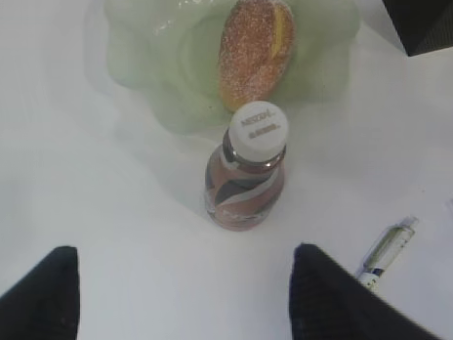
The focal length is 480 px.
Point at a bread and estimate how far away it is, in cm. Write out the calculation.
Location: (259, 29)
Opposite edges: (220, 44), (287, 61)
Size in pixels = sqrt((287 - 220)^2 + (61 - 44)^2) = 69 px
Real size ≈ 5.8 cm
Distance = focal length * real size / size in pixels = 480 * 5.8 / 69 = 40.3 cm
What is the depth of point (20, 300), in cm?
9.1
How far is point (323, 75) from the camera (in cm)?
41.0
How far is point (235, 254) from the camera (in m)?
0.40
